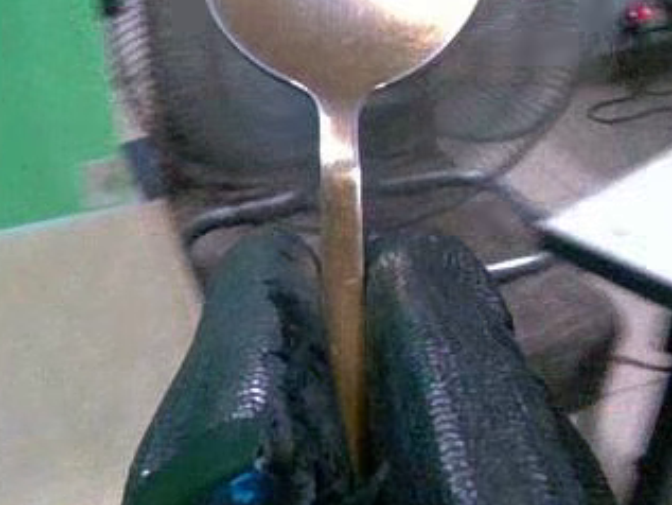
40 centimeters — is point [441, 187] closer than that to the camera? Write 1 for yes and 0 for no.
0
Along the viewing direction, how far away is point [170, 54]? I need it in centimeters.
72.5 centimeters
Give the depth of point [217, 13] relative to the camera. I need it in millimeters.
114 millimeters
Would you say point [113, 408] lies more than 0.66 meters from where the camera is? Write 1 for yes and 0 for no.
0
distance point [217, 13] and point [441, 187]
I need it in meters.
0.837 meters
